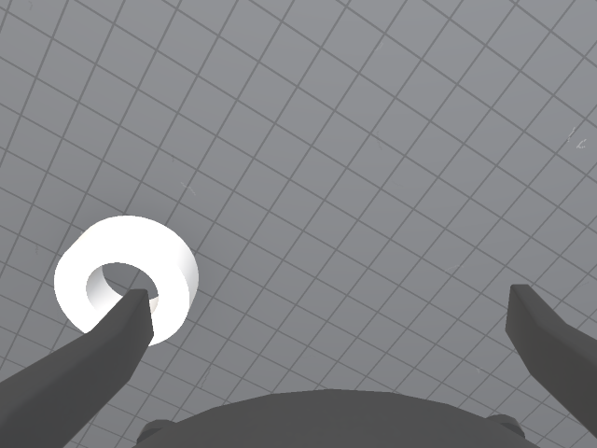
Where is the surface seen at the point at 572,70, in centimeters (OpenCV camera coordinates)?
(11.1, -6.2, 21.3)

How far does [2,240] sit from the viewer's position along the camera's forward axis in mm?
260

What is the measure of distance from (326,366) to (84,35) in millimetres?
189

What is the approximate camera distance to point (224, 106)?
0.228 metres

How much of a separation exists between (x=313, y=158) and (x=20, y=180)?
5.10 inches

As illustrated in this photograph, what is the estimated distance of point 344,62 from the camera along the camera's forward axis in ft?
0.713

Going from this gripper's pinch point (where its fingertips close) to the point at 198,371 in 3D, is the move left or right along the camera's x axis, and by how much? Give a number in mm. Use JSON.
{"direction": "left", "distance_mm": 59}

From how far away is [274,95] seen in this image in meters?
0.225

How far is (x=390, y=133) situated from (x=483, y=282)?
3.49 inches

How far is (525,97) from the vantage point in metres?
0.219

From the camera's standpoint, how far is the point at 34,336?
0.283 metres

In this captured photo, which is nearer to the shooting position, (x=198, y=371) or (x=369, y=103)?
(x=369, y=103)

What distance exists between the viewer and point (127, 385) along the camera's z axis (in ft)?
0.964

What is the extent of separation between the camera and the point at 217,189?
0.244 m

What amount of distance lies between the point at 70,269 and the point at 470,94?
187 millimetres

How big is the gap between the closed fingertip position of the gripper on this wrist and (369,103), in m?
0.128

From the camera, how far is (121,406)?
300mm

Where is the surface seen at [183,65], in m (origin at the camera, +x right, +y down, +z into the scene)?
(-0.046, -0.064, 0.222)

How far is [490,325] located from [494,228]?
5.4 cm

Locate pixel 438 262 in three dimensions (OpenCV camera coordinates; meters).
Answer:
(0.067, 0.018, 0.254)

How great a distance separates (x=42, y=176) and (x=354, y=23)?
0.150 meters
